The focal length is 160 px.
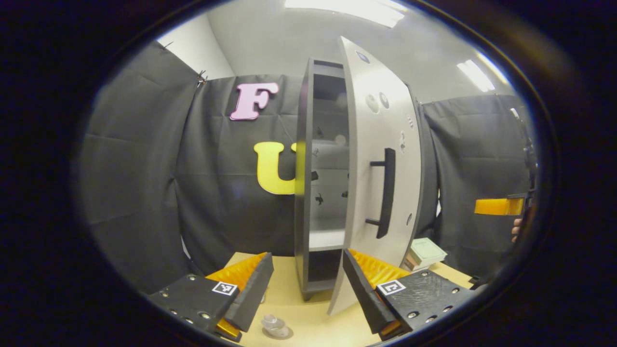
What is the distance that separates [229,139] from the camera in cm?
81.2

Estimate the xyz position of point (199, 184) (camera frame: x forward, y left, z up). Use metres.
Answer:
(0.750, 0.648, -0.060)

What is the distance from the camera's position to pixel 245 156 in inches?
32.84

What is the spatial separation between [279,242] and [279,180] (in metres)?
0.451

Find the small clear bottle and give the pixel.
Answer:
(272, 324)

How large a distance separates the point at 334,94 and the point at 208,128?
766 mm

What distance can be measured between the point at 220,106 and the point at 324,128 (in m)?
0.710

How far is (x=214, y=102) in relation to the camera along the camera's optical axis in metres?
0.787

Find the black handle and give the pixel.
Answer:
[386, 193]

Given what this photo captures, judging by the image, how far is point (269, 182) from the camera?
0.848m

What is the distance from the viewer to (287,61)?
1578 mm

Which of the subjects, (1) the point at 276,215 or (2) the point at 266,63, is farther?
(2) the point at 266,63

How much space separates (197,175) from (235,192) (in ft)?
0.897

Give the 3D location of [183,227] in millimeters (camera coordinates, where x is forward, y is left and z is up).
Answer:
(701, 807, -385)

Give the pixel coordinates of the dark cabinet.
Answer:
(302, 193)

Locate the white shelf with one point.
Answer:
(327, 238)

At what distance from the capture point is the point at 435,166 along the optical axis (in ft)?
3.237

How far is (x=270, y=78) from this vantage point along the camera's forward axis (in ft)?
2.947

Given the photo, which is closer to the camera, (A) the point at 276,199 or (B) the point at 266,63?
(A) the point at 276,199

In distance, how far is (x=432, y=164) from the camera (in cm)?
101.0

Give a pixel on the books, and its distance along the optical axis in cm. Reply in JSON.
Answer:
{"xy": [424, 253], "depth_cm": 36.1}
